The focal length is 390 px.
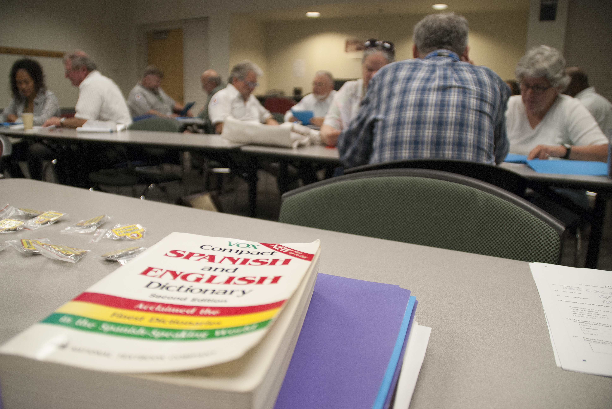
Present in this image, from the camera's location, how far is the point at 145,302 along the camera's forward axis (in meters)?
0.31

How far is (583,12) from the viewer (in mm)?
5891

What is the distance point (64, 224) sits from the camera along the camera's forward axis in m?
0.73

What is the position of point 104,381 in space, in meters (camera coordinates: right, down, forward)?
(-0.12, 0.11, 0.24)

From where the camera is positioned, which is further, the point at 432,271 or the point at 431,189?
the point at 431,189

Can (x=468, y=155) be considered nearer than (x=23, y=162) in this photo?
Yes

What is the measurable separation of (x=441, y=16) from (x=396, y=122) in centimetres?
55

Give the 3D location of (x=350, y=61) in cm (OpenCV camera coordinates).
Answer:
(98, -314, 859)

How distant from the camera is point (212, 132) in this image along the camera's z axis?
4.16m

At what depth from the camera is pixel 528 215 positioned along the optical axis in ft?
2.31

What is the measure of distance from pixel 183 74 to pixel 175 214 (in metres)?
9.40

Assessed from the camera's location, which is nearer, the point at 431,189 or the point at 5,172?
the point at 431,189

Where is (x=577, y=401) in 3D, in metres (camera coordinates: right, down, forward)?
(0.23, 0.17, 0.33)

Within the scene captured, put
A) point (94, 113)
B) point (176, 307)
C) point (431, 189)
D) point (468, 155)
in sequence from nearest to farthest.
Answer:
1. point (176, 307)
2. point (431, 189)
3. point (468, 155)
4. point (94, 113)

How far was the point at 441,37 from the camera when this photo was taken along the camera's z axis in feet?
5.59

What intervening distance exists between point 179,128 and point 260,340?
3.59m

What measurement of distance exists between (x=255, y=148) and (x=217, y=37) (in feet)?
22.9

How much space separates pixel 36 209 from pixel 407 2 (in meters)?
7.56

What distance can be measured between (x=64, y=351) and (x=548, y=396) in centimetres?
38

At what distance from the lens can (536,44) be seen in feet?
20.0

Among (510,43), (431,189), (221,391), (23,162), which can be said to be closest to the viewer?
(221,391)

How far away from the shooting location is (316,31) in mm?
8797

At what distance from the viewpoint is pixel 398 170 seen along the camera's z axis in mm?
820
